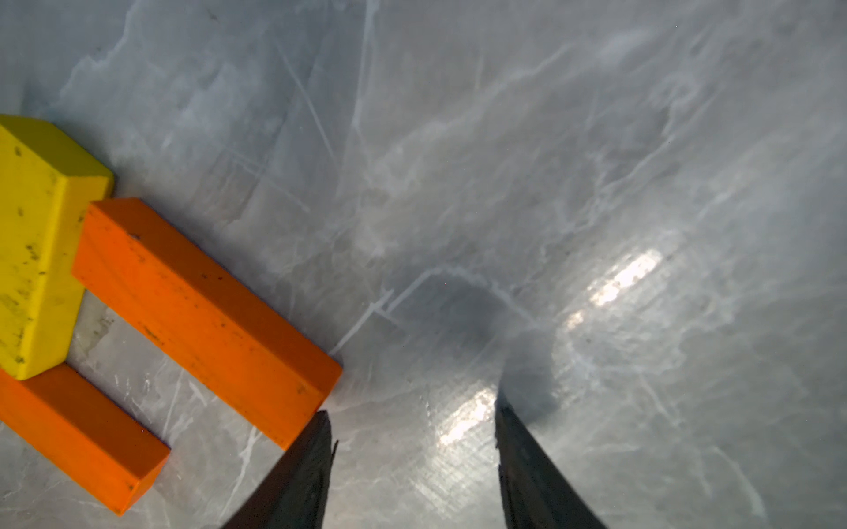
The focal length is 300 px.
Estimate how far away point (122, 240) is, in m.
0.090
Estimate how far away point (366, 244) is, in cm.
9.0
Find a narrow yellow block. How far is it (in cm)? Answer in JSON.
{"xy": [77, 184], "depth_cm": 9.1}
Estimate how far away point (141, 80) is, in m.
0.091
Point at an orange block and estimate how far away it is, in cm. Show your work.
Position in the image: (139, 265)
Endpoints: (84, 220), (315, 410)
Size in pixels = sqrt((315 - 84)**2 + (410 - 220)**2) = 299 px
Real size ~ 9.0 cm
Depth = focal length * real size / size in pixels = 300 * 9.0 / 299 = 9.0 cm
